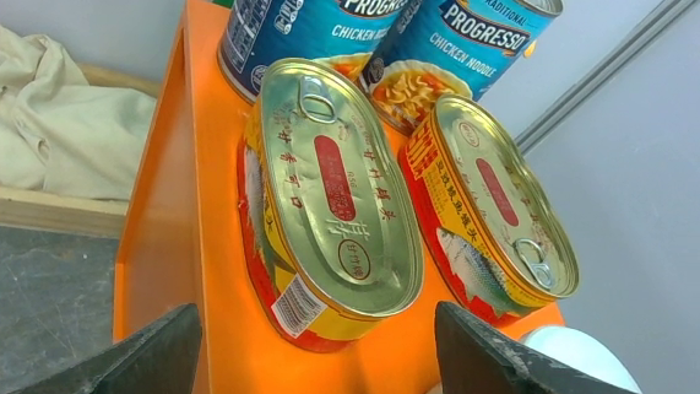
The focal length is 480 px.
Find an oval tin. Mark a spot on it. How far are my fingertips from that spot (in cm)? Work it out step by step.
Where the fingertips would meet: at (314, 311), depth ≈ 14.9 cm
Oval tin: at (332, 243), depth ≈ 19.6 cm
Ahead = object depth − fingertip depth = 19.6 − 14.9 = 4.7 cm
Right of the fingertips ≈ 0.7 cm
Down from the fingertips ≈ -2.1 cm
Straight-line distance = √(ahead² + right² + down²) = √(4.7² + 0.7² + (-2.1)²) = 5.2 cm
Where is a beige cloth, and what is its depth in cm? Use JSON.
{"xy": [43, 130], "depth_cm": 52.4}
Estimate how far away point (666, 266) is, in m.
0.80
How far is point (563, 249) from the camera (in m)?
0.28
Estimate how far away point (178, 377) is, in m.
0.13
